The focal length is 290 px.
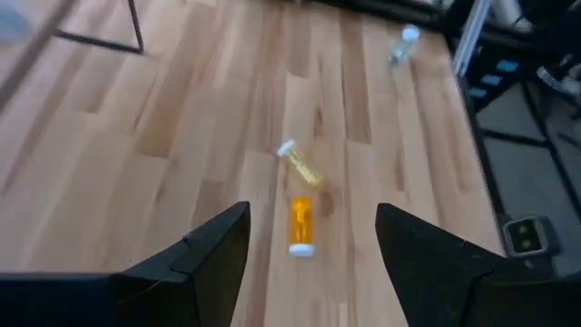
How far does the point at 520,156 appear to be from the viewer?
1.55 m

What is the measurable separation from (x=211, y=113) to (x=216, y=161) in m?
0.07

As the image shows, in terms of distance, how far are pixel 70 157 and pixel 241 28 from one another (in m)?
0.31

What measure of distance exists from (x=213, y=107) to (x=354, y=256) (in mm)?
260

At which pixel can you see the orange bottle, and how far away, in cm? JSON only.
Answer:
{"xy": [300, 225], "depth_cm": 33.0}

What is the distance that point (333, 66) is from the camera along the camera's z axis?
1.580ft

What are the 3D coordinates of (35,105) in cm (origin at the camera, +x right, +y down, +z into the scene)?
(-29.6, -6.9, 33.5)

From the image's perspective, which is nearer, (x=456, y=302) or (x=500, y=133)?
(x=456, y=302)

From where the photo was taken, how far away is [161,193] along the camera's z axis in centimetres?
32.5

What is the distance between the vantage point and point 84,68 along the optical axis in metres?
0.37

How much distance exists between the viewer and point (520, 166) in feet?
4.96

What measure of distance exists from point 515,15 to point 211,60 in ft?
2.24

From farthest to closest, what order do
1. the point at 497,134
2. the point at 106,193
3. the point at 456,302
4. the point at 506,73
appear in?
the point at 497,134
the point at 506,73
the point at 106,193
the point at 456,302

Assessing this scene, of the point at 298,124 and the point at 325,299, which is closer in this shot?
the point at 325,299

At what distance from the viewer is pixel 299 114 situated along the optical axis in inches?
16.51

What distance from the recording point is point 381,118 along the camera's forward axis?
453 millimetres

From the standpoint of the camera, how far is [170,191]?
0.33 metres

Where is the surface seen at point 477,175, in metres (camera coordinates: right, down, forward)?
(0.284, 0.015, 0.447)
